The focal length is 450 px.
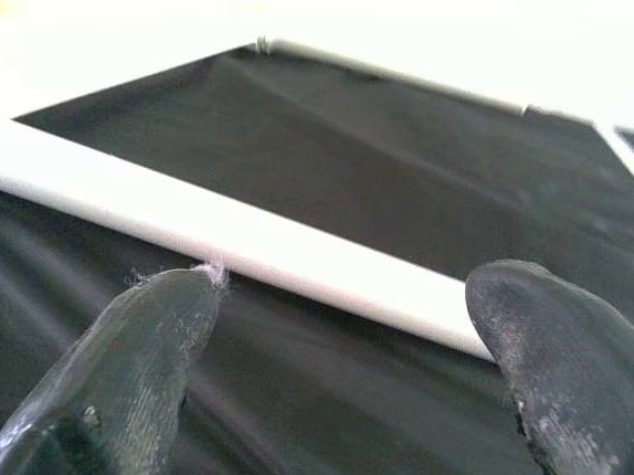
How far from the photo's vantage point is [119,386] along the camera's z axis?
62 mm

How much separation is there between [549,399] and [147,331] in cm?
6.4

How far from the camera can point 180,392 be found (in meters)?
0.077

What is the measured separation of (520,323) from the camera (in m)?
0.080

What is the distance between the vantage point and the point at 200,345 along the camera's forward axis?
0.086 metres

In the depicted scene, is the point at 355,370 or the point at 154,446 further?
the point at 355,370

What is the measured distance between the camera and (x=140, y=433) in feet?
0.210

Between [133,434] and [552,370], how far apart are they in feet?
0.210

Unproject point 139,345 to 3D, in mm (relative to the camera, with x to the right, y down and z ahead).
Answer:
(-27, 16, 67)

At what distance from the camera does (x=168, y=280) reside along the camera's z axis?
0.276 ft

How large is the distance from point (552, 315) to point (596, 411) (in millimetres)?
16

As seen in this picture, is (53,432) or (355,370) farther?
(355,370)

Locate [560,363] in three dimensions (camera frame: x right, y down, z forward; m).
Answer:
(0.037, 0.019, 0.069)

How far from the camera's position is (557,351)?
0.070m

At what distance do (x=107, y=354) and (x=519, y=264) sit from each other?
7.6cm

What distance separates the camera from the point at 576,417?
65 millimetres

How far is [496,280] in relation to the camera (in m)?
0.090

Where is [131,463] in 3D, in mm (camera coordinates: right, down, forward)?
(-26, 32, 62)

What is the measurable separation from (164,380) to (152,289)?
0.054 feet

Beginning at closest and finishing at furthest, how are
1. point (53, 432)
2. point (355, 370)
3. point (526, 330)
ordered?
point (53, 432) < point (526, 330) < point (355, 370)

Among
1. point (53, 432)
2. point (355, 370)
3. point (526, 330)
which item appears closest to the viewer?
point (53, 432)

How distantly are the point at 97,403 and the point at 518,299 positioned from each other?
0.233ft
